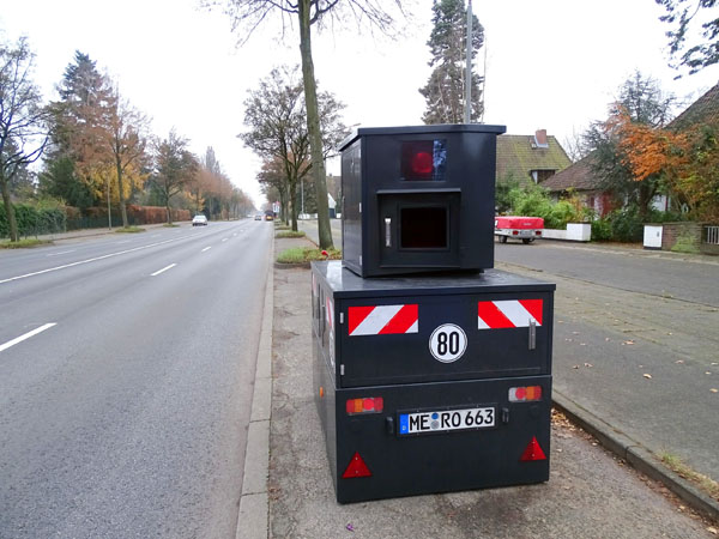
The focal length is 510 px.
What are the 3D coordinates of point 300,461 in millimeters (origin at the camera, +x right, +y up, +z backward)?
(-412, -1336, -3574)

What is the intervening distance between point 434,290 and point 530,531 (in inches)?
53.5

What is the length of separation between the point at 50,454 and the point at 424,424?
289cm

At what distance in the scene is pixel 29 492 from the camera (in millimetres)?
3332

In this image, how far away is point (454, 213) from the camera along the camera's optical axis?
3.15 m

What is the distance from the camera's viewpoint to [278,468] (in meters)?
3.48

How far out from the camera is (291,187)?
1214 inches

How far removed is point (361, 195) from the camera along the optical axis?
310 cm

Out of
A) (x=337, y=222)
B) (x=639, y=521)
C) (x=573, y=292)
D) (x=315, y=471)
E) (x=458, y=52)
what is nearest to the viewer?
(x=639, y=521)

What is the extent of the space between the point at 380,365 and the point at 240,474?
146 centimetres

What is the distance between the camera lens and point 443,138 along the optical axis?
306 cm

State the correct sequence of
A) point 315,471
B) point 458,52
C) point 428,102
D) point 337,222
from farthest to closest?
point 337,222 → point 428,102 → point 458,52 → point 315,471

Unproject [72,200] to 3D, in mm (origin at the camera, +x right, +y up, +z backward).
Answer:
(-28652, 6879, -51375)

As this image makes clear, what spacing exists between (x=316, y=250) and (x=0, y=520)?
1352cm

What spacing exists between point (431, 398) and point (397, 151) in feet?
4.75

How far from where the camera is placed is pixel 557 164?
46125 millimetres

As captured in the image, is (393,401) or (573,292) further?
(573,292)

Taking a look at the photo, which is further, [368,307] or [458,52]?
[458,52]

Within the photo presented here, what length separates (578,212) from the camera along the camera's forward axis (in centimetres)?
2758

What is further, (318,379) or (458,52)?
(458,52)

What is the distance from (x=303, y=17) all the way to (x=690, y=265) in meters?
13.7

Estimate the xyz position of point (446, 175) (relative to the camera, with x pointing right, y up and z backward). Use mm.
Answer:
(520, 563, -3078)

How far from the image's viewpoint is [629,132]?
22000mm
